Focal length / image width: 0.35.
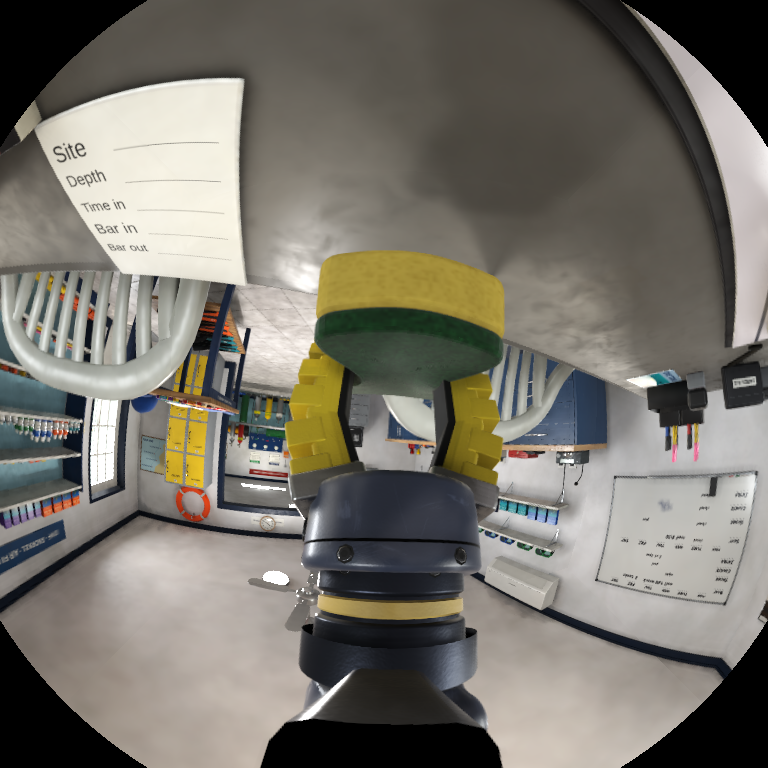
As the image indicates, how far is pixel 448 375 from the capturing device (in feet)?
0.333

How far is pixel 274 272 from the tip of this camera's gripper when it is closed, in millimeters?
127

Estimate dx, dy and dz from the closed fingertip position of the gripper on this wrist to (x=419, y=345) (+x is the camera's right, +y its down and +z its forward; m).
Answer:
(0.006, -0.004, -0.039)

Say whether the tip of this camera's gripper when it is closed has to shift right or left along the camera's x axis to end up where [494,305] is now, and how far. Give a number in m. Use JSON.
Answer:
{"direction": "right", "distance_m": 0.031}

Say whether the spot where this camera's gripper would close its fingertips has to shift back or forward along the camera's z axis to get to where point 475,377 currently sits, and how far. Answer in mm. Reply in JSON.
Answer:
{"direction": "back", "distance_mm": 18}

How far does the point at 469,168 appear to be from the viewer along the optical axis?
8.6 centimetres

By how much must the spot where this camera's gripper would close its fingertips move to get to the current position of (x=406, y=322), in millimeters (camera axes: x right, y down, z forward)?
(1, -10, -48)

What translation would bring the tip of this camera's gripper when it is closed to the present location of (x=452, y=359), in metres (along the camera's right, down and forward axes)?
(0.018, -0.001, -0.033)

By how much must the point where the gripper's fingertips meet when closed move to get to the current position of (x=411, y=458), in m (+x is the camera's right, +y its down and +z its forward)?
(0.455, 1.255, 4.298)

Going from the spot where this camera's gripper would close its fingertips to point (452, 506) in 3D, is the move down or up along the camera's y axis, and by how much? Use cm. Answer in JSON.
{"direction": "down", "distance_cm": 3.6}

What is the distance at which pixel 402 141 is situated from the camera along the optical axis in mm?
77

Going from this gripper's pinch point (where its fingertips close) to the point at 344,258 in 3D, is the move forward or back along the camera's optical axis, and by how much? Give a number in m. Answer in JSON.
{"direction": "back", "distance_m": 0.040}

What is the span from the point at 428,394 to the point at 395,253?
0.082 m

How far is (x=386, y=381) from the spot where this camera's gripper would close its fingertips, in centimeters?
1.1

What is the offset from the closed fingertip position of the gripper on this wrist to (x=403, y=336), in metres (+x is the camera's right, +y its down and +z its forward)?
(0.001, -0.006, -0.044)

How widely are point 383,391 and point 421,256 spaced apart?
0.290 ft

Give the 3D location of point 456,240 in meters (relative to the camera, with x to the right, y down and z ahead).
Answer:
(0.041, -0.082, 0.136)

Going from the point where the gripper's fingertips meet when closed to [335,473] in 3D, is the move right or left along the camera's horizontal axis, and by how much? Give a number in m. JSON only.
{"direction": "left", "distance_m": 0.018}

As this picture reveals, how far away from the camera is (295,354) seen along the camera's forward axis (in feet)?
9.951

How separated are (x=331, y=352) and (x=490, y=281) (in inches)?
2.34
